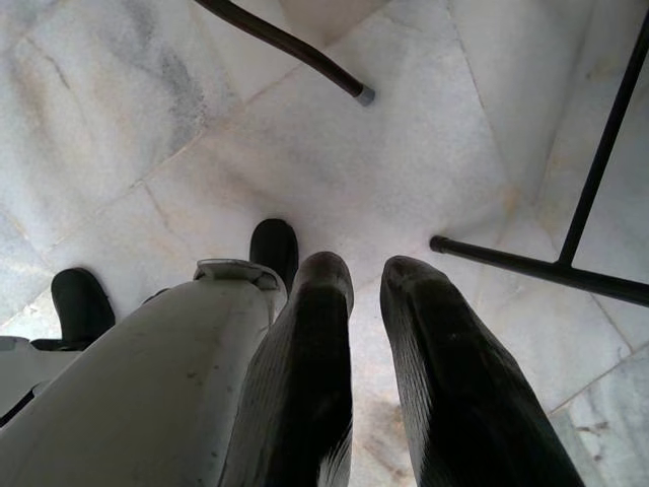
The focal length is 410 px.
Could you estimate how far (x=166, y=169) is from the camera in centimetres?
62.1

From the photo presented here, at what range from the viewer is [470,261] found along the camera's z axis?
628 millimetres

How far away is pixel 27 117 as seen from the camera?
0.62m

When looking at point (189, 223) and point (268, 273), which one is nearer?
point (268, 273)

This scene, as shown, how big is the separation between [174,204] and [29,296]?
26.7cm

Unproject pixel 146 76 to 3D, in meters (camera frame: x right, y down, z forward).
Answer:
(-0.269, -0.246, 0.617)

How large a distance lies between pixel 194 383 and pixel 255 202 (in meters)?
0.51

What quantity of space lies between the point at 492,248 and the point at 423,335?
2.008ft

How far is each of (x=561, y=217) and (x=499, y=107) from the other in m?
0.20

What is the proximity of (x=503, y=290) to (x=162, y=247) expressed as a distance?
20.85 inches

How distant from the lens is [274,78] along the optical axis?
61.5 centimetres

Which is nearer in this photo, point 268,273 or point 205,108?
point 268,273

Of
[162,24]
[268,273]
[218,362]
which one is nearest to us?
[218,362]

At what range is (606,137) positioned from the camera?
1.578 feet

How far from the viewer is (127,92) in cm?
61.8

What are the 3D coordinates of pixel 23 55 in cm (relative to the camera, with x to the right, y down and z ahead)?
(-45.5, -27.9, 62.0)

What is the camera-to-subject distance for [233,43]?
61.3 centimetres

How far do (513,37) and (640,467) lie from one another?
27.63 inches

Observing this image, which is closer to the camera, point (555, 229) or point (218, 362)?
point (218, 362)

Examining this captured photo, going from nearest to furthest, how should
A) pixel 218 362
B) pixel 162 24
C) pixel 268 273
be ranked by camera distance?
pixel 218 362 → pixel 268 273 → pixel 162 24

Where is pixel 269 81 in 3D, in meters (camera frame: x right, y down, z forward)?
(-0.082, -0.237, 0.615)

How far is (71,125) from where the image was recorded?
621 mm

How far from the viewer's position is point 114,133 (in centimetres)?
62.0
